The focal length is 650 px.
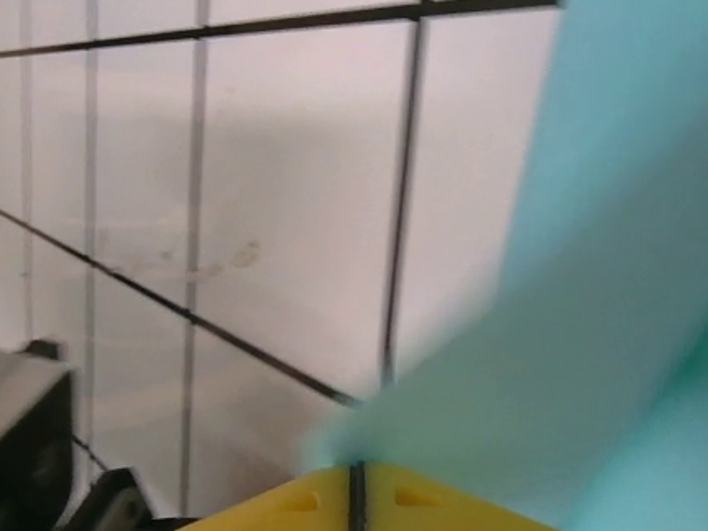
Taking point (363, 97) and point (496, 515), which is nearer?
point (496, 515)

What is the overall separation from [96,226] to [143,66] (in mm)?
86

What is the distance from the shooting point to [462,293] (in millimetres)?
145

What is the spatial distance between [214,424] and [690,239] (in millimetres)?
176

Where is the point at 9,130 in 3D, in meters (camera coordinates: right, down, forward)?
(-0.216, -0.084, 0.400)

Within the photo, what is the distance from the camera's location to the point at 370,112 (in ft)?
0.531

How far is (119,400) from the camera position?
298 mm

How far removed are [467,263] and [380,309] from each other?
0.100 feet

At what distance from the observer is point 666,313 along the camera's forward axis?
0.109m

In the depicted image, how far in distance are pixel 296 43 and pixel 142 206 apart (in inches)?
4.49

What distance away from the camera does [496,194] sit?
0.446 feet

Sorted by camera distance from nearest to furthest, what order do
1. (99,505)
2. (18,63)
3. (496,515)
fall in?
1. (496,515)
2. (99,505)
3. (18,63)

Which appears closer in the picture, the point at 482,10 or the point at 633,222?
the point at 633,222

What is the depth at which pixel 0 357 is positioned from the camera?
0.138m

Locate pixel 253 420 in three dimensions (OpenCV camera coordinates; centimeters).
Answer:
(-3.3, 5.1, 21.2)

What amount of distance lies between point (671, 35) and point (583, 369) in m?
0.059

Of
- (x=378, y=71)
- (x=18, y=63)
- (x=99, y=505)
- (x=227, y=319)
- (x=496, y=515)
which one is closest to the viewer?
(x=496, y=515)

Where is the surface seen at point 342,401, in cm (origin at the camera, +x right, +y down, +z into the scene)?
(-0.3, 3.7, 17.8)

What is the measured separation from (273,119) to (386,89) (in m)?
0.047

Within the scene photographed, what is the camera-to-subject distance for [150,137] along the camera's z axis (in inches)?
9.97

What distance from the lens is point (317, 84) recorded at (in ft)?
0.576

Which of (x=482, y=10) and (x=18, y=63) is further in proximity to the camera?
(x=18, y=63)

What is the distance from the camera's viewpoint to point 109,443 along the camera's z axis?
310 mm
